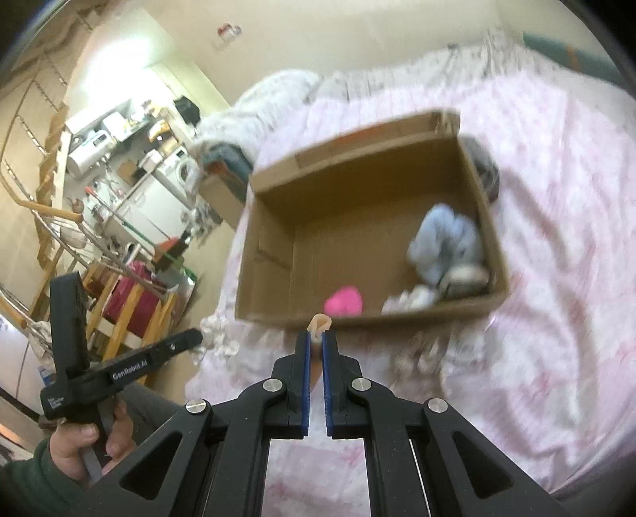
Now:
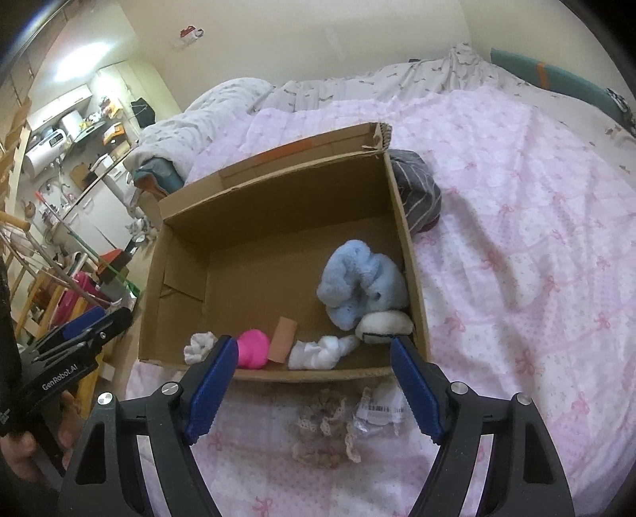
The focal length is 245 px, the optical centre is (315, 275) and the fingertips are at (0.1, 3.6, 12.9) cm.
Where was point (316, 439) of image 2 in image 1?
[413, 377]
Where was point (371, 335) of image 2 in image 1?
[456, 286]
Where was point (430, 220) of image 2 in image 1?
[492, 194]
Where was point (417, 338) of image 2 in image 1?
[496, 285]
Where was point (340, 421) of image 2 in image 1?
[434, 359]
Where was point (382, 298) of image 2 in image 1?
[465, 254]
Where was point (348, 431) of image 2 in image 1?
[441, 367]
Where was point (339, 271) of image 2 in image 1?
[431, 231]
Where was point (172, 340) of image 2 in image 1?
[266, 301]
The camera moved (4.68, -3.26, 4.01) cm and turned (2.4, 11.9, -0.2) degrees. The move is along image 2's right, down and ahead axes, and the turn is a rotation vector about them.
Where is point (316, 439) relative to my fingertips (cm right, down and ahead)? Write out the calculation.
In image 1: (413, 377)
Lens distortion: too large to triangulate
Depth by eye ≈ 17.2 cm
Right of the camera ≈ 0.1 cm
Down from the camera ≈ 13.6 cm
From the fingertips = (right, down, depth) - fingertips = (0.1, 13.6, 17.2) - (0.1, 3.6, 12.9) = (0.0, 10.0, 4.3) cm
Between the fingers? no
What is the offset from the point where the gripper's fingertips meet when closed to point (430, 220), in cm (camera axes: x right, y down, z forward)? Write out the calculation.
In image 1: (492, 194)
Lens distortion: too large to triangulate
Depth by eye ≈ 29.4 cm
Right of the camera ≈ 15.3 cm
Down from the camera ≈ -7.3 cm
From the fingertips = (right, down, depth) - fingertips = (15.3, -7.3, 29.4) - (0.1, 3.6, 12.9) = (15.2, -10.9, 16.5) cm
Between the fingers? no
